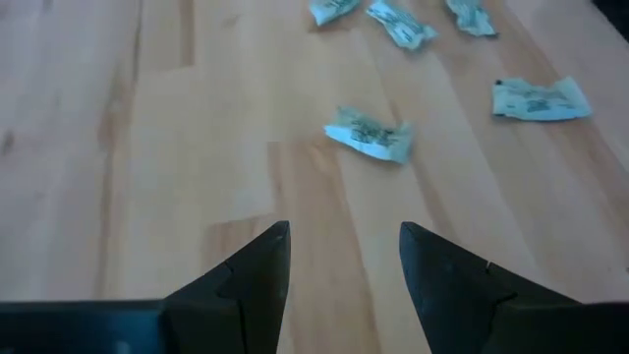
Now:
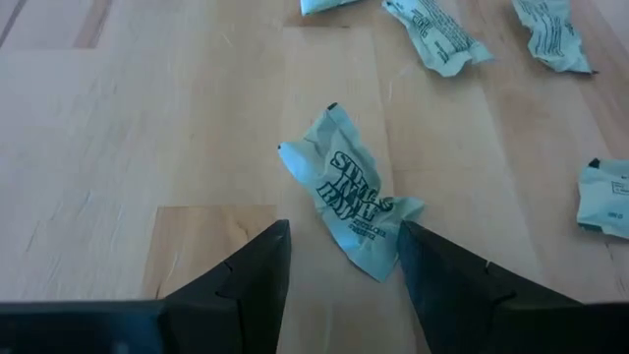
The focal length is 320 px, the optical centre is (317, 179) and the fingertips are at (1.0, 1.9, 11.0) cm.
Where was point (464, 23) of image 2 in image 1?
[417, 16]
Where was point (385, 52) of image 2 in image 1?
[373, 41]
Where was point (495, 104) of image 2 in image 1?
[444, 62]
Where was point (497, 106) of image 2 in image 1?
[446, 63]
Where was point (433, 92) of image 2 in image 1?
[407, 61]
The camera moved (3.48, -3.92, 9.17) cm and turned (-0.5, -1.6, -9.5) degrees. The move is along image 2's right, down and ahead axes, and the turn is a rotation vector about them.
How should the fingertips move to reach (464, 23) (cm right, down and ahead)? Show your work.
Match in image 1: (417, 16)
Lens distortion: small
With the camera's turn undone = (417, 16) rotated by (0.5, 1.6, 9.5) degrees = (454, 31)
Parallax in x = 454 − 464 = -10 px
Pixels from centre = 454 − 317 = 137 px
Depth = (focal length × move right − pixels from centre × move ahead) ÷ parallax = (320 × 3.48 − 137 × 9.17) ÷ (-10) = (1113.6 − 1256.29) ÷ (-10) = -142.69 ÷ (-10) = 14.3 cm
Right of the camera ≈ 6.7 cm
Down from the camera ≈ -7.2 cm
From the fingertips = (right, down, depth) − fingertips = (6.7, -7.2, 14.3) − (1.0, 1.9, 11.0) = (5.7, -9.1, 3.3) cm
Between the fingers? no
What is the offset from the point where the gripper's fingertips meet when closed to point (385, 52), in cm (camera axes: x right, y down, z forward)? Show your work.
Match in image 1: (373, 41)
Lens distortion: small
With the camera's turn undone = (373, 41) rotated by (0.5, 1.6, 9.5) degrees = (405, 49)
Parallax in x = 405 − 385 = 20 px
Pixels from centre = 405 − 317 = 88 px
Depth = (focal length × move right − pixels from centre × move ahead) ÷ parallax = (320 × 3.48 − 88 × 9.17) ÷ 20 = (1113.6 − 806.96) ÷ 20 = 306.64 ÷ 20 = 15.3 cm
Right of the camera = (x − centre x) × depth ÷ focal length = (385 − 317) × 15.3 ÷ 320 = 3.3 cm
Down from the camera = (y − centre y) × depth ÷ focal length = (52 − 179) × 15.3 ÷ 320 = -6.1 cm
From the fingertips = (right, down, depth) − fingertips = (3.3, -6.1, 15.3) − (1.0, 1.9, 11.0) = (2.3, -8.0, 4.3) cm
Between the fingers? no
